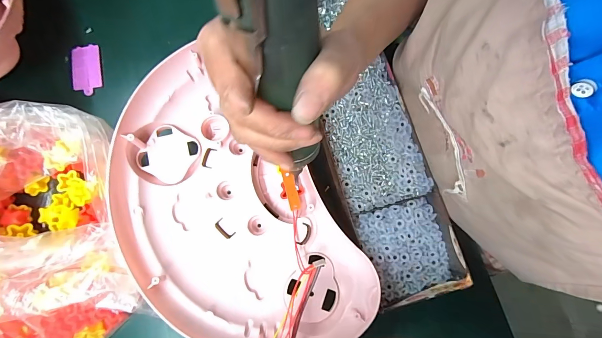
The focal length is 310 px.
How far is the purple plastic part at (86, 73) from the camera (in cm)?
39.5
